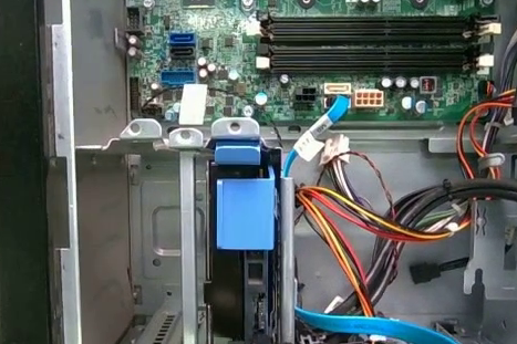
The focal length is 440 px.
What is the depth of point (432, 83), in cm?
28.8
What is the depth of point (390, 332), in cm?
19.8
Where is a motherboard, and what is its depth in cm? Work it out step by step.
Position in the image: (289, 16)
Endpoints: (125, 22), (494, 22)
Size in pixels = 494 - 125 = 369 px
Physical size ≈ 23.7 cm
Distance from the camera = focal length * physical size / size in pixels = 440 * 23.7 / 369 = 28.3 cm
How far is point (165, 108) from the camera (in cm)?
29.6
